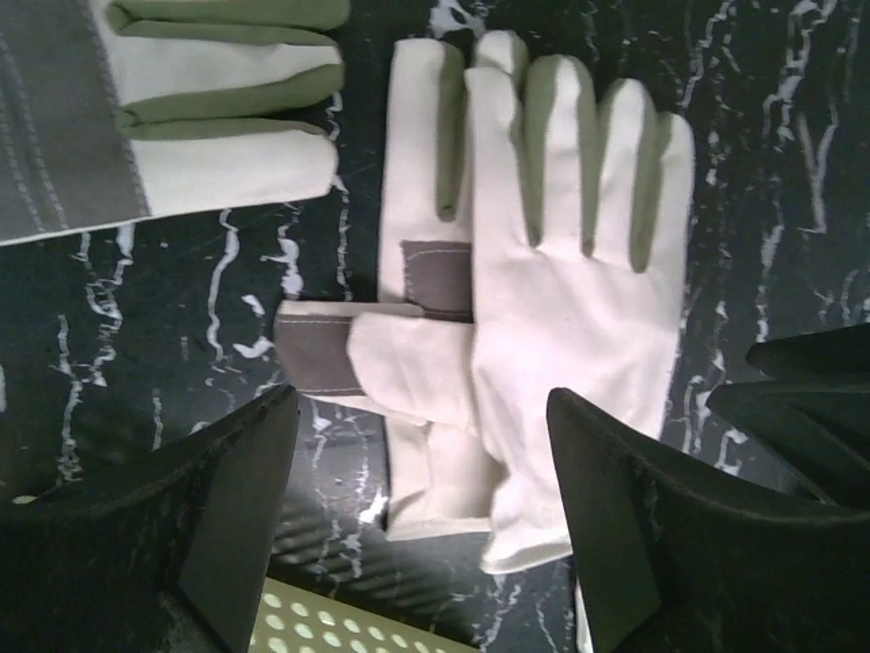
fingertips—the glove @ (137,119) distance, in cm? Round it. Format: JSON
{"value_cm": 16}
